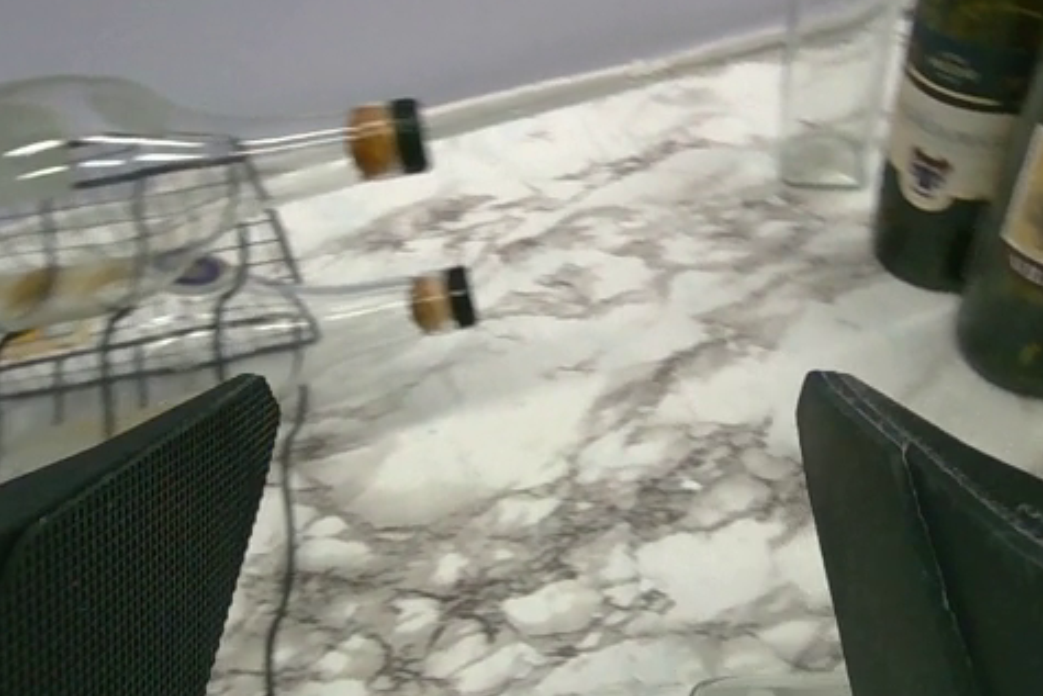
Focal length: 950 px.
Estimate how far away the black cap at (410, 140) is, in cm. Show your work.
True size ≈ 2.6 cm
Edge pixels: (402, 100), (417, 171)
Size in pixels = √((417 - 402)² + (171 - 100)²) = 73 px
Distance from the camera = focal length · true size / size in pixels = 950 · 2.6 / 73 = 33.8 cm
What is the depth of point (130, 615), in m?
0.10
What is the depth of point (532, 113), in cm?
64.8
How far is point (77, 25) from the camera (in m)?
0.54
